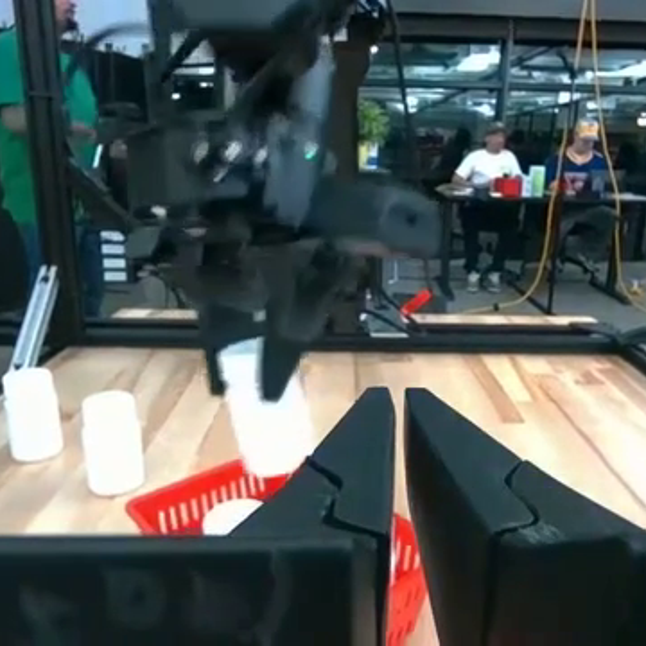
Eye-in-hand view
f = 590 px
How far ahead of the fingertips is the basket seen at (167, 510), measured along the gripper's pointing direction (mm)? 188
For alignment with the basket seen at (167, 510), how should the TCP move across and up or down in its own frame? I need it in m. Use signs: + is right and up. (-0.119, -0.170)
